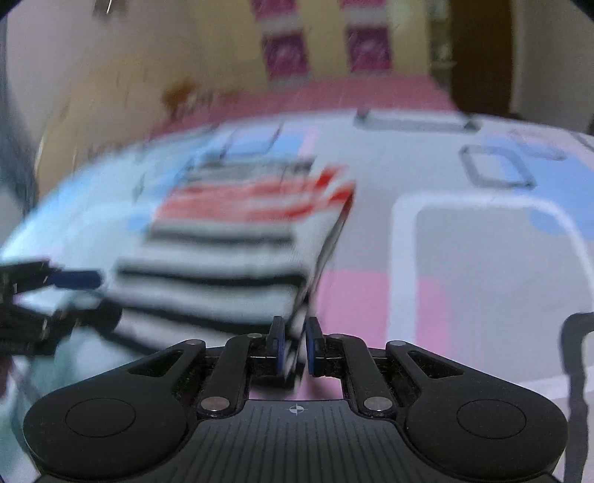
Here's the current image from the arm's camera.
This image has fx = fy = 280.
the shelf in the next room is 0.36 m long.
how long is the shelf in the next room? the shelf in the next room is 0.36 m long.
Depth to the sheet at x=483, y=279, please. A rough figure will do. 8 inches
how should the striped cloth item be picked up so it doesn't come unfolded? hold the layers together and lift gently
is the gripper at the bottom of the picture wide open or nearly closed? nearly closed
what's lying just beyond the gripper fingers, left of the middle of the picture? a folded striped garment
